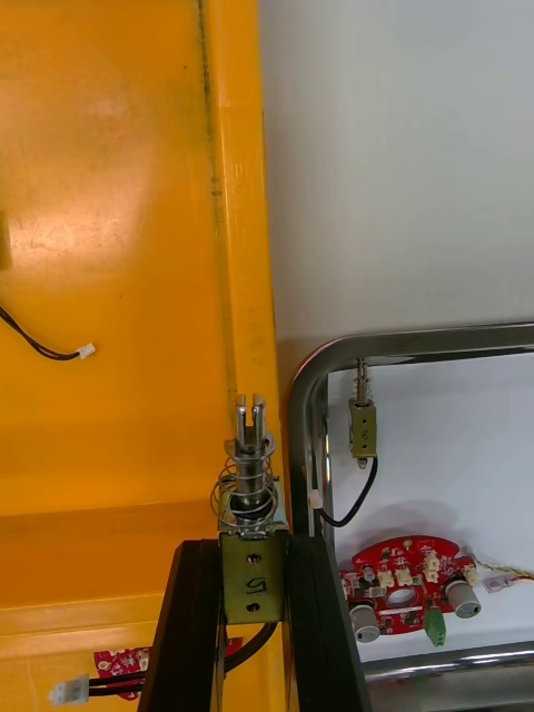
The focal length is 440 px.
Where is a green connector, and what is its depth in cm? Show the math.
Location: (434, 624)
Edge pixels: (434, 607), (434, 645)
Span in pixels = 645 - 607 = 38 px
Physical span ≈ 2.3 cm
Depth = focal length × physical span / span in pixels = 440 × 2.3 / 38 = 26.6 cm
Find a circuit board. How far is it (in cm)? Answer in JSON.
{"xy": [399, 582], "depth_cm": 26.6}
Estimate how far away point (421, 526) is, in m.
0.273
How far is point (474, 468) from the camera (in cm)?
26.6
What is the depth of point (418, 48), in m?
0.213
